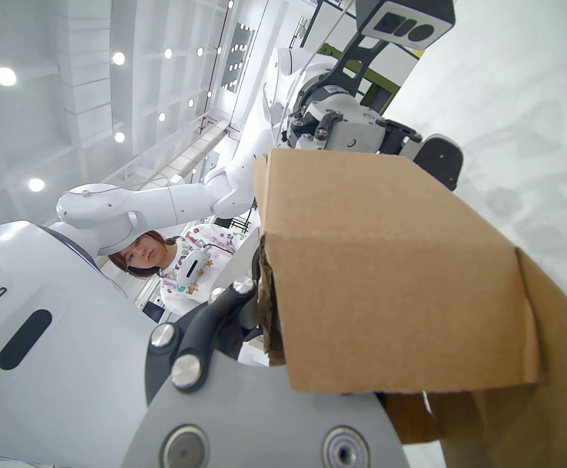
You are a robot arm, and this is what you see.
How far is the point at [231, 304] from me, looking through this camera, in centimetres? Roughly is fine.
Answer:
8 centimetres
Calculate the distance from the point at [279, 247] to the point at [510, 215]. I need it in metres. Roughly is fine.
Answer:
0.23 metres
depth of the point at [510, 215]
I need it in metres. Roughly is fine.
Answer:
0.17 metres
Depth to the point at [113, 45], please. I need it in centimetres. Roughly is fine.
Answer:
347 centimetres
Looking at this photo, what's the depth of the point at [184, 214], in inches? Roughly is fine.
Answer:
18 inches
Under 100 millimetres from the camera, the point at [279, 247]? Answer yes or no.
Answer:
Yes
